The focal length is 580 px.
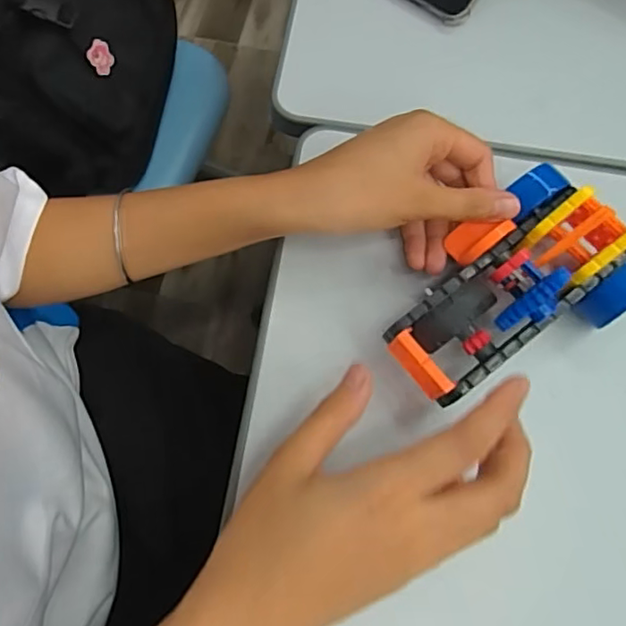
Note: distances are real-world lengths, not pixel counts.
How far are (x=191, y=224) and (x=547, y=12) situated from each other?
1.155 ft

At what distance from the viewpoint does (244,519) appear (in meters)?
0.269

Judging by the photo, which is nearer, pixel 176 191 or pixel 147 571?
pixel 176 191

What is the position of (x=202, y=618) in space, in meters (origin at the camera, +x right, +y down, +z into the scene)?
(-0.049, 0.128, 0.256)

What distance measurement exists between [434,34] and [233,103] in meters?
0.750

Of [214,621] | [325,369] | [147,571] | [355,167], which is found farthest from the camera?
[147,571]

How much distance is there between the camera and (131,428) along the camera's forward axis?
1.443ft

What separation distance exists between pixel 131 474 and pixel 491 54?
448mm

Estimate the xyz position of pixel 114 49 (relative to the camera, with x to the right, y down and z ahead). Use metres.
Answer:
(-0.223, -0.293, 0.591)

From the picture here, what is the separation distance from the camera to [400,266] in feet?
1.238

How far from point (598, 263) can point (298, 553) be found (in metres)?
0.221

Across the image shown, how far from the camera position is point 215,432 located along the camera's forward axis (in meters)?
0.452

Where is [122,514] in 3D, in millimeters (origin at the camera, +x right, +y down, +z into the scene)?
(-142, 146, 424)

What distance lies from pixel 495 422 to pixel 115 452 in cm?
28.9

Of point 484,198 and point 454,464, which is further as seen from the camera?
point 484,198

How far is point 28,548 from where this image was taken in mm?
312

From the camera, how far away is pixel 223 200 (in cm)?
32.9

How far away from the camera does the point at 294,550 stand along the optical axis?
0.828 feet

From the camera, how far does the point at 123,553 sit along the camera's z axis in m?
0.417

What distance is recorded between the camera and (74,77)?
21.84 inches

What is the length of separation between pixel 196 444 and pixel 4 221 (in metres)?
0.219

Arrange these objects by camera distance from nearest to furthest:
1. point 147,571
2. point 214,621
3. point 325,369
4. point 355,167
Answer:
point 214,621 → point 355,167 → point 325,369 → point 147,571
